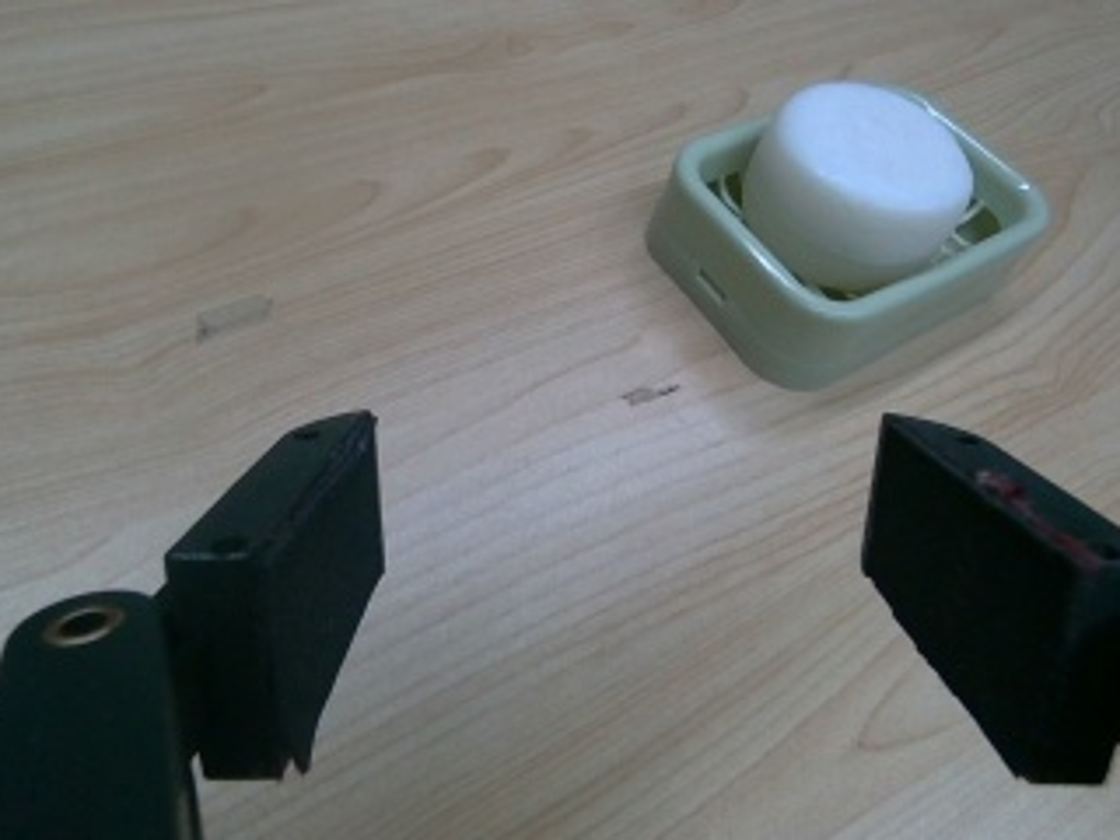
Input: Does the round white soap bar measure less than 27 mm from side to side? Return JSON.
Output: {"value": false}
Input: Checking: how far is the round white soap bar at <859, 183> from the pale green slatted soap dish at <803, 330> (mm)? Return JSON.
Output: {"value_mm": 45}
